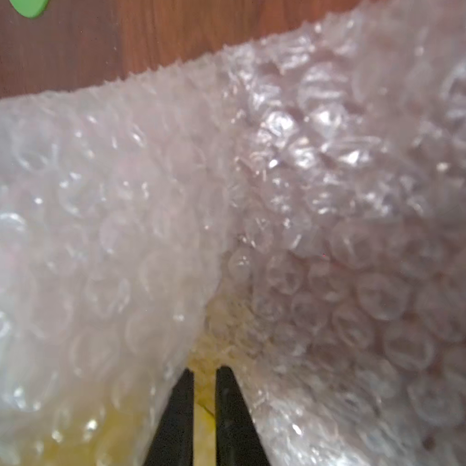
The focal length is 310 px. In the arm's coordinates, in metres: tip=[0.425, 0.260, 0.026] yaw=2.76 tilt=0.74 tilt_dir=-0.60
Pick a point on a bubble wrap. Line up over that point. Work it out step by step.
Bubble wrap: at (402, 167)
Going straight down, the gripper lands at: (234, 362)
Error right in the image ≈ 0.037 m
Error up in the image ≈ 0.067 m
Image right, in the arm's axes = (cos(yaw), sin(yaw)) = (cos(2.76), sin(2.76)) = (-0.928, 0.372)
Image up, in the arm's axes = (-sin(yaw), cos(yaw)) = (-0.372, -0.928)
Move = error right × image right + error up × image up = 0.037 × (-0.928, 0.372) + 0.067 × (-0.372, -0.928) = (-0.059, -0.048) m
New position = tip + move = (0.425, 0.260) + (-0.059, -0.048) = (0.366, 0.212) m
Length of the move = √((-0.059)² + (-0.048)²) = 0.076 m
Already lined up (within 0.02 m)? 0.076 ≥ 0.02, so no
